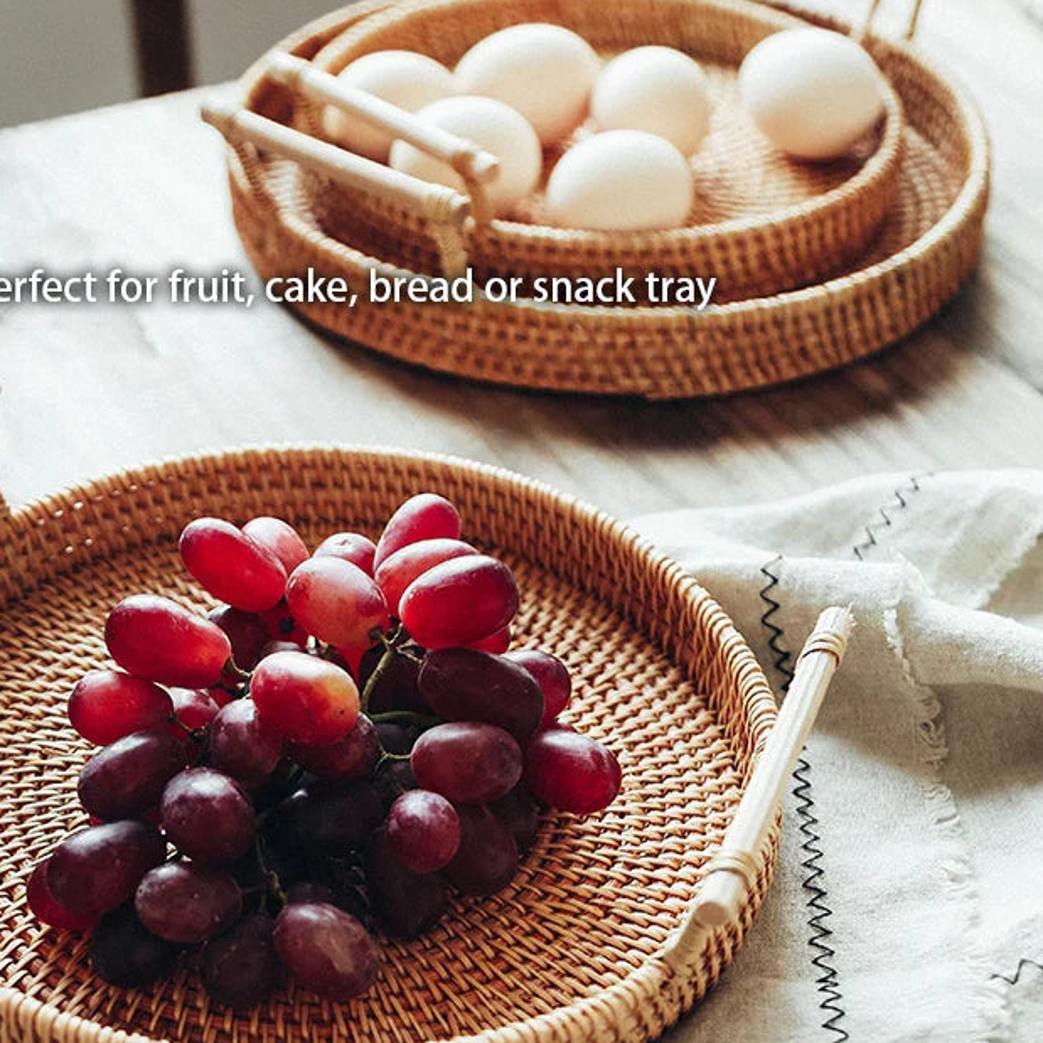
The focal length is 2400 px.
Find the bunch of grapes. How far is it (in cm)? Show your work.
Position in the image: (310, 757)
Endpoints: (48, 924), (518, 605)
Size in the image = sqrt((518 - 48)^2 + (924 - 605)^2) = 568 px
Real size ≈ 15.1 cm
Depth = focal length * real size / size in the image = 2400 * 15.1 / 568 = 63.8 cm
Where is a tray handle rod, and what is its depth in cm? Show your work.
Position in the image: (760, 796)
Endpoints: (683, 968), (845, 607)
Size in the image = sqrt((845 - 683)^2 + (968 - 607)^2) = 396 px
Real size ≈ 10.1 cm
Depth = focal length * real size / size in the image = 2400 * 10.1 / 396 = 61.2 cm
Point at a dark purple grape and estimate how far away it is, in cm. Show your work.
Position in the image: (482, 689)
Endpoints: (422, 668), (541, 713)
Size in the image = sqrt((541 - 422)^2 + (713 - 668)^2) = 127 px
Real size ≈ 3.4 cm
Depth = focal length * real size / size in the image = 2400 * 3.4 / 127 = 64.3 cm
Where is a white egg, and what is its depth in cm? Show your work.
Position in the image: (811, 91)
Endpoints: (740, 66), (882, 117)
Size in the image = sqrt((882 - 740)^2 + (117 - 66)^2) = 151 px
Real size ≈ 5.9 cm
Depth = focal length * real size / size in the image = 2400 * 5.9 / 151 = 93.8 cm
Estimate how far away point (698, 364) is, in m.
0.865
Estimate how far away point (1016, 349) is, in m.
0.900
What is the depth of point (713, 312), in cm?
85.5
